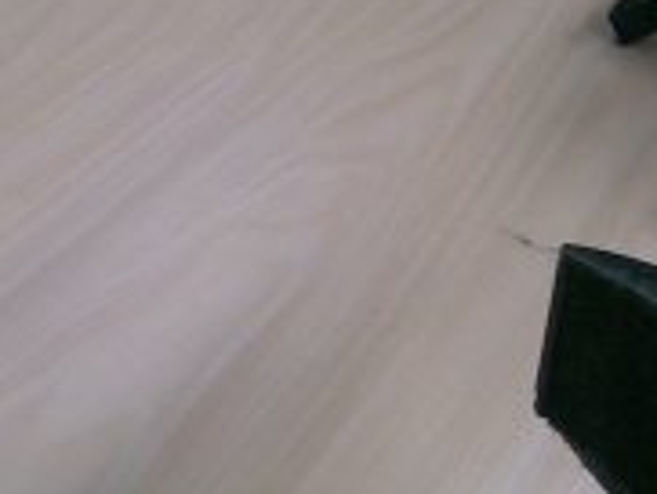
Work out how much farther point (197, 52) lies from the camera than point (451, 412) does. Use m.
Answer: Around 0.056 meters.
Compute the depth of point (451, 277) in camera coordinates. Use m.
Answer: Around 0.278 meters.
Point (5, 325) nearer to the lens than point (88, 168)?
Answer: Yes.
